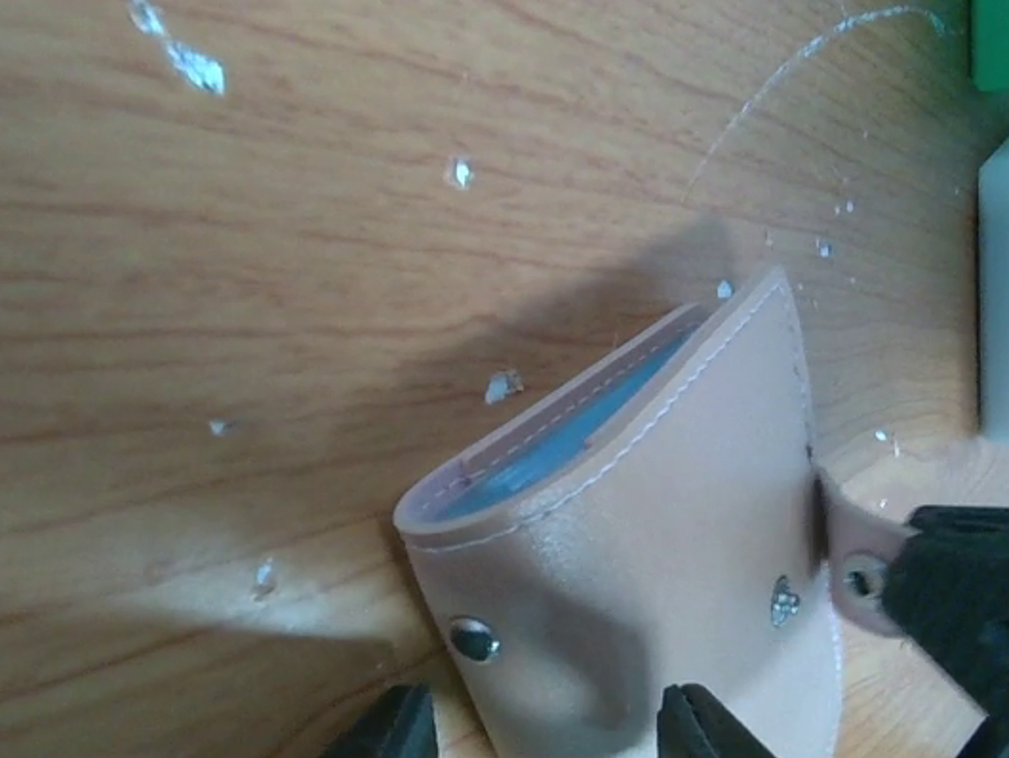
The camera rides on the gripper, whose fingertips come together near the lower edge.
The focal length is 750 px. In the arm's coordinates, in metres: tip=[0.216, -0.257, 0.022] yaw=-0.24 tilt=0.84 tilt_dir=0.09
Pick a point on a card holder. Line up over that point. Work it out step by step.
Card holder: at (621, 547)
Where the gripper would land: (539, 729)
Error right in the picture ≈ 0.009 m
Error up in the picture ≈ 0.024 m
Picture right, in the arm's axes = (cos(yaw), sin(yaw)) = (cos(-0.24), sin(-0.24)) = (0.971, -0.238)
Picture up, in the arm's axes = (-sin(yaw), cos(yaw)) = (0.238, 0.971)
Move = error right · picture right + error up · picture up = 0.009 · (0.971, -0.238) + 0.024 · (0.238, 0.971) = (0.014, 0.021) m
Target = tip + move = (0.216, -0.257) + (0.014, 0.021) = (0.230, -0.236) m
Distance to move = √(0.014² + 0.021²) = 0.025 m
Lined up before the move (within 0.02 m)? 0.025 ≥ 0.02, so no
